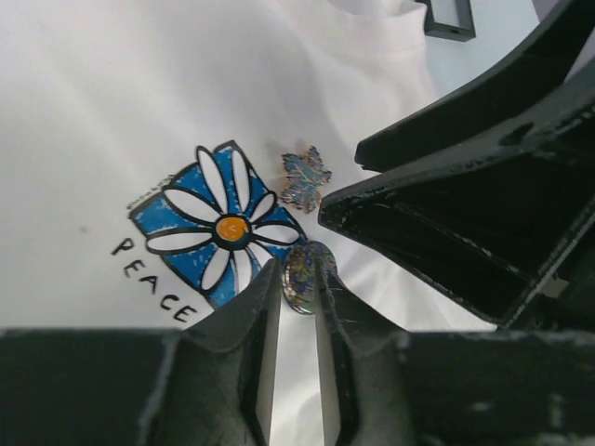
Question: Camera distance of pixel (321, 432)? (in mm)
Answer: 199 mm

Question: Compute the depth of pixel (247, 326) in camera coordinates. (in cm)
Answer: 8.2 cm

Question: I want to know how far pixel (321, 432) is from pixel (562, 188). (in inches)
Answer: 6.7 in

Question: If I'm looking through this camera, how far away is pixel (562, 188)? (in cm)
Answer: 10.2 cm

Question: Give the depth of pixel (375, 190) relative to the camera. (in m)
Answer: 0.130 m

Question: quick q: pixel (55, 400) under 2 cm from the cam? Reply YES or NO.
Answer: NO

